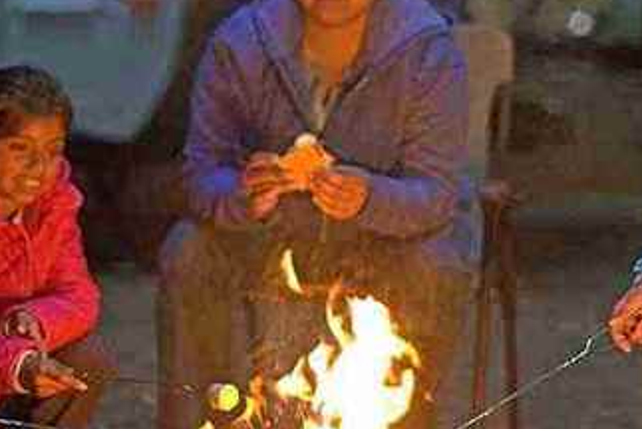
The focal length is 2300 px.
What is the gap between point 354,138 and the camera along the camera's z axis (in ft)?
15.8

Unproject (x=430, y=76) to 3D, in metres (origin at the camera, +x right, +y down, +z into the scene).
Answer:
(0.23, -0.29, 4.78)

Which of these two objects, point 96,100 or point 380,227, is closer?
point 380,227

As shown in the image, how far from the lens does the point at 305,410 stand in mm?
3630

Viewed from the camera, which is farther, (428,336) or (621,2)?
(621,2)

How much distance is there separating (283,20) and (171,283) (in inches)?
24.5

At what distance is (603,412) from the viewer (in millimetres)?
6039

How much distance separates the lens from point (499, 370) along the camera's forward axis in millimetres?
6817

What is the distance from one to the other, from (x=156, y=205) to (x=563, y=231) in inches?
88.3

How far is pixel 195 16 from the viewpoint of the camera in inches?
331

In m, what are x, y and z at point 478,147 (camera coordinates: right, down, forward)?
(0.38, -0.16, 5.58)

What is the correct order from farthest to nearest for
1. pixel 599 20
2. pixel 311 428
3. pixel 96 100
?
pixel 599 20 > pixel 96 100 > pixel 311 428

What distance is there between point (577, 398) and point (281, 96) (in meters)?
1.73

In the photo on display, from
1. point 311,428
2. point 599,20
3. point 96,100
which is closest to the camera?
point 311,428

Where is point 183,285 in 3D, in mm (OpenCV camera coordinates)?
(-281, 145, 4708)

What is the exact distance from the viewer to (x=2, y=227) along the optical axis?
14.3 ft

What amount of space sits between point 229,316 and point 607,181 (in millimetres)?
8070

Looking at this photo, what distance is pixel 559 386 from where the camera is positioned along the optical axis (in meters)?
6.40

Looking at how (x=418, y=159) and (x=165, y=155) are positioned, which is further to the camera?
(x=165, y=155)

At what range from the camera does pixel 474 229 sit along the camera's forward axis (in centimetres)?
485

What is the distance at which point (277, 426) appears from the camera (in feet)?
11.8

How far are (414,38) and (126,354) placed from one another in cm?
228

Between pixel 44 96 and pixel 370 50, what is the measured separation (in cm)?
83
